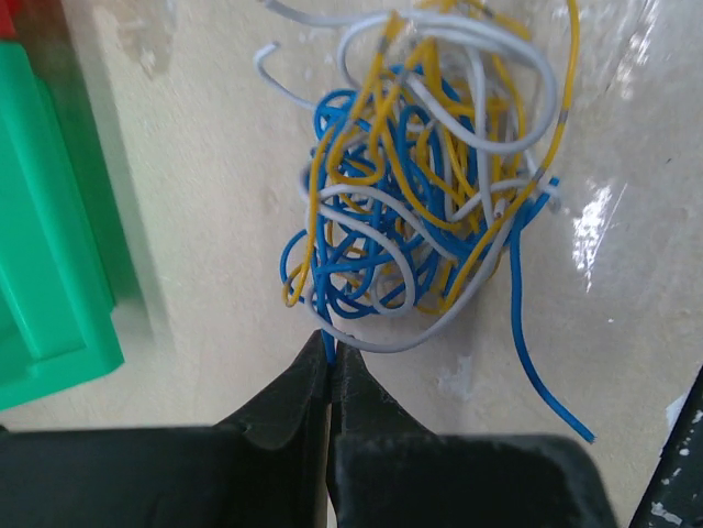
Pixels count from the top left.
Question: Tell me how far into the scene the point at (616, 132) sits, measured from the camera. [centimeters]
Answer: 11.0 cm

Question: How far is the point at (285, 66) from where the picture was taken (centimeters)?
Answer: 13.1 cm

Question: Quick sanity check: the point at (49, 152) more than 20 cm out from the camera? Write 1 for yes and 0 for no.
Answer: 0

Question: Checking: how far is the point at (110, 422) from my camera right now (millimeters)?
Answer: 247 mm

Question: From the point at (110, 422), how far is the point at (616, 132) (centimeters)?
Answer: 28.2 cm

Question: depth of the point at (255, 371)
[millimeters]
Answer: 190 mm

